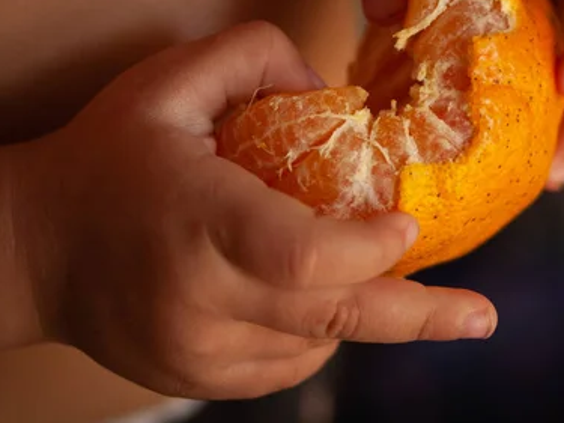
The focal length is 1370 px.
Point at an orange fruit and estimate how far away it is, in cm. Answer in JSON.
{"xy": [426, 107], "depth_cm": 22.3}
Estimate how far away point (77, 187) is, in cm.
22.6
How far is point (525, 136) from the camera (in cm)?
22.6
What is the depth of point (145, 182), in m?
0.216
